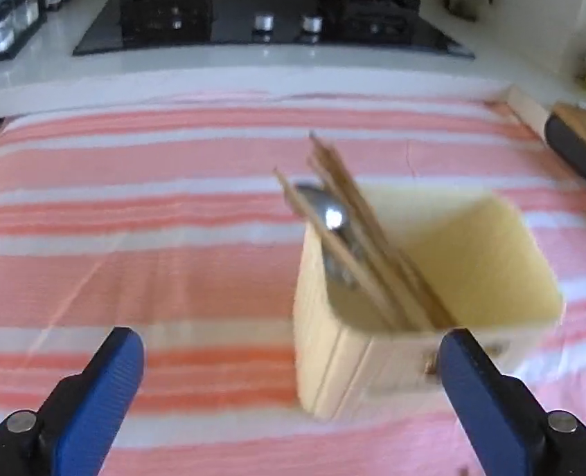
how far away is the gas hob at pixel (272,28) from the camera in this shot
~68.7 centimeters
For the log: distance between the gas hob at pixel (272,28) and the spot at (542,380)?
~66.9 centimeters
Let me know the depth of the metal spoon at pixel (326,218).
~27.3 centimeters
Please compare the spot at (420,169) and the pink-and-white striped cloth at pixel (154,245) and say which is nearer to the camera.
The pink-and-white striped cloth at pixel (154,245)
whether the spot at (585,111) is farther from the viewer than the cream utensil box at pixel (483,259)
Yes
